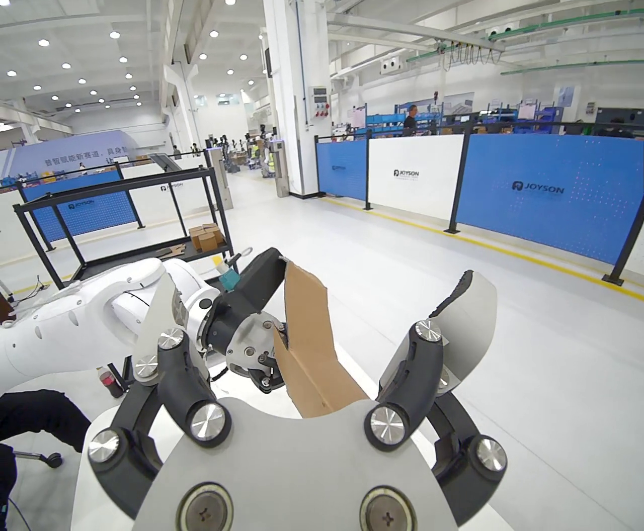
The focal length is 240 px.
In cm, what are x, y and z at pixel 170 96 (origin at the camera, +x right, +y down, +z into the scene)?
(-286.3, -351.2, 516.4)

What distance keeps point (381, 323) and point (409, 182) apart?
2.250 m

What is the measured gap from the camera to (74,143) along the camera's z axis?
370.2cm

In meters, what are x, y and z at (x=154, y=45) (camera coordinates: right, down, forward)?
(-3.071, -4.437, 4.805)

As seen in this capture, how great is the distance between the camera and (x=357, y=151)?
3.632 meters

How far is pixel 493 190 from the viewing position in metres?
2.322

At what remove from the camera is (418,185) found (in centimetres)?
301.0

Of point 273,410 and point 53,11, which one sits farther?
point 53,11

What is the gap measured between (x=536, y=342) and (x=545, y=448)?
0.642 meters

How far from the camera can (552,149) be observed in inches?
71.76

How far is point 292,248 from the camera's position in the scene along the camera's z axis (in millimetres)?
2747

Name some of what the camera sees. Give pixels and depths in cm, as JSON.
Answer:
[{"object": "black rack", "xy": [150, 221], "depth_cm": 364.9}]

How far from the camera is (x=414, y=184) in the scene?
10.046 ft

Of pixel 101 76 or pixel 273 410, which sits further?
pixel 101 76

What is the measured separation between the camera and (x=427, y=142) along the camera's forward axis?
274.5cm

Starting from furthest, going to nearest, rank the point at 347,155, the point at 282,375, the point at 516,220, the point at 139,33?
the point at 139,33 → the point at 347,155 → the point at 516,220 → the point at 282,375

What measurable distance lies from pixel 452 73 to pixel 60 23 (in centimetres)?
705.0

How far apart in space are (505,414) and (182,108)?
6.418 metres
